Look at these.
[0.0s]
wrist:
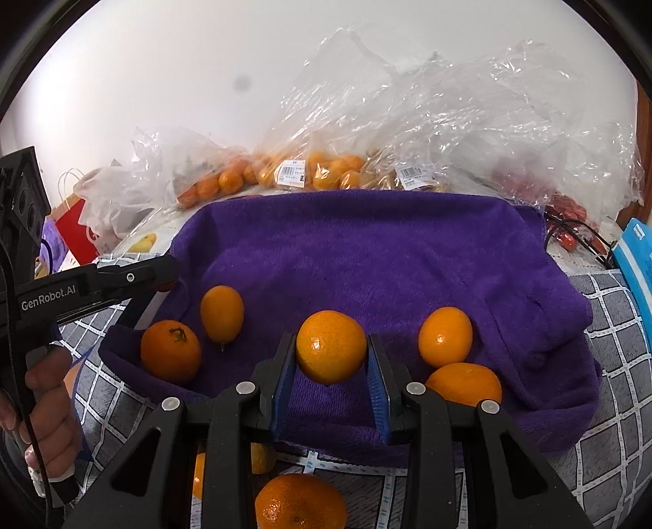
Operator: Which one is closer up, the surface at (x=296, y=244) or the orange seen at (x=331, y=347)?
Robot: The orange seen at (x=331, y=347) is the nearer one.
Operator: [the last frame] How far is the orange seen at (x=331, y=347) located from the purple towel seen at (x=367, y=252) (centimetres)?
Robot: 12.5 centimetres
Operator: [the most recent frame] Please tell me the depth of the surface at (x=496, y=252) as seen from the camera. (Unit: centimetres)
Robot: Approximately 18.3 centimetres.
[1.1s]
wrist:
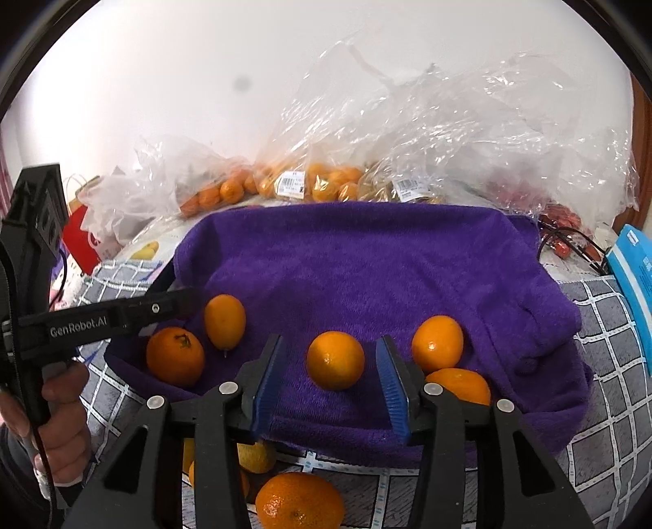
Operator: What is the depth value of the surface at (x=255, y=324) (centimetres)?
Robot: The surface at (x=255, y=324) sits about 18.3 centimetres away.
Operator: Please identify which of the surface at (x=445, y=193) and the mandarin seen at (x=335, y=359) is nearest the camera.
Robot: I'd say the mandarin seen at (x=335, y=359).
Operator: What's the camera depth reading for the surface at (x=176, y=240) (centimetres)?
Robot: About 31.3 centimetres from the camera.
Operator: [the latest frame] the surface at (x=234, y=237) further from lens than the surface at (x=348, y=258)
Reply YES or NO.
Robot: YES
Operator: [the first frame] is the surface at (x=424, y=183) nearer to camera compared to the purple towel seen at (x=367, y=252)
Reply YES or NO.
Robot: NO
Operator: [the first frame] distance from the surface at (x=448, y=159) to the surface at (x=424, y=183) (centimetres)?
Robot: It comes to 4.0 centimetres.
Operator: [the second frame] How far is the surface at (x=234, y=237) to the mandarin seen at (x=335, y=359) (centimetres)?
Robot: About 19.7 centimetres.
